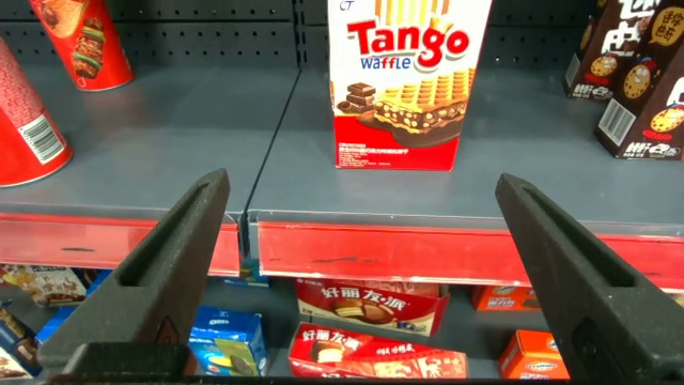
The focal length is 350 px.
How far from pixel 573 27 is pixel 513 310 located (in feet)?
1.559

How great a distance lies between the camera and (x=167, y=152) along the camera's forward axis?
0.330 m

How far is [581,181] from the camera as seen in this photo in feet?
0.919

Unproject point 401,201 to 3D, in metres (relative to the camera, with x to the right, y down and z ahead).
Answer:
(0.047, 0.007, 0.267)

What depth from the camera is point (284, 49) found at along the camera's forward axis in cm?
47.9

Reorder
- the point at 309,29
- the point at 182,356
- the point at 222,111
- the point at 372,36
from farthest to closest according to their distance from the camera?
the point at 309,29 > the point at 222,111 > the point at 372,36 > the point at 182,356

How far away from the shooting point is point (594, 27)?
0.351 meters

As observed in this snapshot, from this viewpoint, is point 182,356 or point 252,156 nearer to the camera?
point 182,356

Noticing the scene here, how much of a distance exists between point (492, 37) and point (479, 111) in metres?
0.145

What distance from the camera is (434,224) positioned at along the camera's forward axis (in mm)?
253

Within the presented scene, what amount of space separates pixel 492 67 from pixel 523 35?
0.051 meters

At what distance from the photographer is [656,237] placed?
0.780ft

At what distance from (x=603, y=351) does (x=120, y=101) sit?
1.614 ft

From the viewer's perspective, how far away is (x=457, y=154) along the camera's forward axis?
31.5cm

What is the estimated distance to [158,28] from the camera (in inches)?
18.98

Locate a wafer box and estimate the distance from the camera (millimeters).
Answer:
(406, 79), 249 millimeters

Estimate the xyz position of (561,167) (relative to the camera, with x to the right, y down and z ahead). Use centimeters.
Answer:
(19.0, -2.2, 29.6)

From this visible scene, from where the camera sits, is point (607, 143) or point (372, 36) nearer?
point (372, 36)

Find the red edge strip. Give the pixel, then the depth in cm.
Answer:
(429, 241), 24.9 cm
